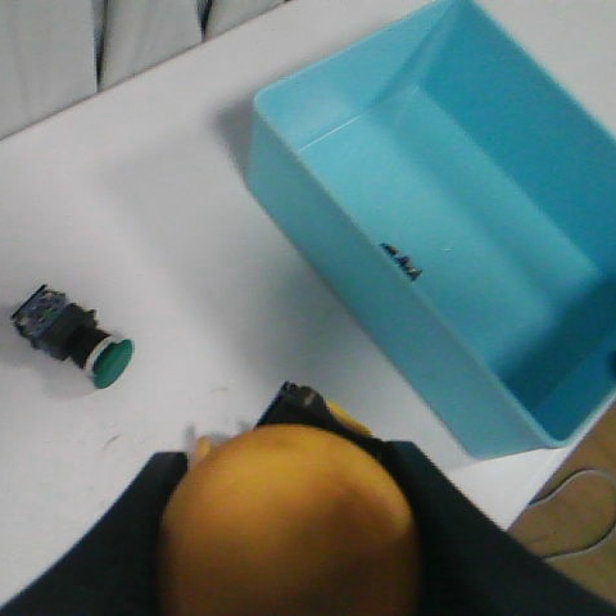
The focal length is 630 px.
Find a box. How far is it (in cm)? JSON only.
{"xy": [429, 146], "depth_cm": 59.5}
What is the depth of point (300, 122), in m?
0.54
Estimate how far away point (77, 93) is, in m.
0.54
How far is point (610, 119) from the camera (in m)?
0.67
